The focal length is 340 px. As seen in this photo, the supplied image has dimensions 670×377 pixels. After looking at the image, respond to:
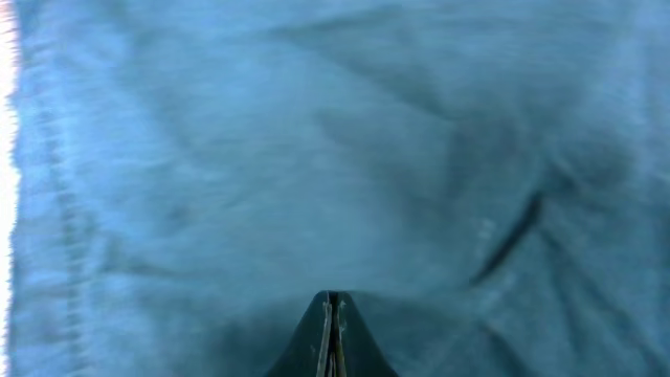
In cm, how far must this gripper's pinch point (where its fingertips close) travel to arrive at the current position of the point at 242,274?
2.9

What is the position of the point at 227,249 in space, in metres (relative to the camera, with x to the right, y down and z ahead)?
(-0.033, 0.018, 0.103)

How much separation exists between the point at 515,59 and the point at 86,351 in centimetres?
16.4

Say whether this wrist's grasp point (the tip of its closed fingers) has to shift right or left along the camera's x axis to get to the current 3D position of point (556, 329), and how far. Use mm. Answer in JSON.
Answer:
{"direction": "right", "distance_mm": 73}

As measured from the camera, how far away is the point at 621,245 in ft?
0.376

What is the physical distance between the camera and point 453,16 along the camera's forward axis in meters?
0.119

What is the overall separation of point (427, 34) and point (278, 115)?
5.9 cm

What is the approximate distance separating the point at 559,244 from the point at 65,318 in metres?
0.154

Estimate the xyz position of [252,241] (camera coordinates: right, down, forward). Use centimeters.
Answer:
(-2.5, 1.6, 10.4)

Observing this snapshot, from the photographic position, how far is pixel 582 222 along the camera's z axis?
115 millimetres

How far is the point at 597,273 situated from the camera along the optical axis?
11.3 cm

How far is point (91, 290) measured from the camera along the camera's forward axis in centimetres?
9.6

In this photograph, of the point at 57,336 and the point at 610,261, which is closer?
the point at 57,336

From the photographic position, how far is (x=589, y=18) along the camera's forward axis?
0.410 feet

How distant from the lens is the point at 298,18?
0.112 meters

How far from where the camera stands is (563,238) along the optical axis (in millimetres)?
114

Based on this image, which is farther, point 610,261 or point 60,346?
point 610,261

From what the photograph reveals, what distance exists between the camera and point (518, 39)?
0.121m

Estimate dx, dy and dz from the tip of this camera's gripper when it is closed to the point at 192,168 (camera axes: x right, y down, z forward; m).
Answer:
(-0.044, -0.040, 0.010)

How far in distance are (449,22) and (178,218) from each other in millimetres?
112

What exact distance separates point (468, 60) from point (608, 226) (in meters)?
0.075

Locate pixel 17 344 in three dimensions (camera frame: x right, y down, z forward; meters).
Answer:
(-0.086, 0.042, 0.091)

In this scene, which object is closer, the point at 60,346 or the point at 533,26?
the point at 60,346

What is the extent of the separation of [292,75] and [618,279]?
0.129 metres
